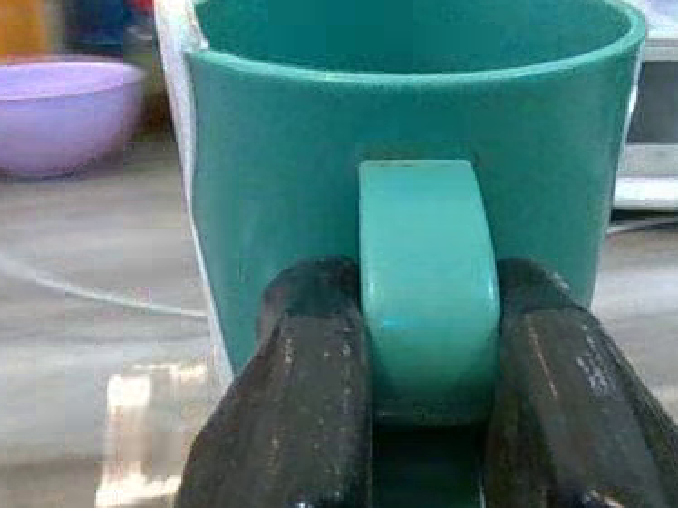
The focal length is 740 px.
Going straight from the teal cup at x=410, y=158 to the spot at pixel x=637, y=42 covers 1.7 inches.
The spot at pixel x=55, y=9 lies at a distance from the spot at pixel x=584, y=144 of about 24.0 inches.
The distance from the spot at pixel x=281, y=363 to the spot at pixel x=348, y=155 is 1.4 inches.
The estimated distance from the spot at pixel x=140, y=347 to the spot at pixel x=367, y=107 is 9.2 inches.
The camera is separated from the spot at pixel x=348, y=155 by 3.7 inches.
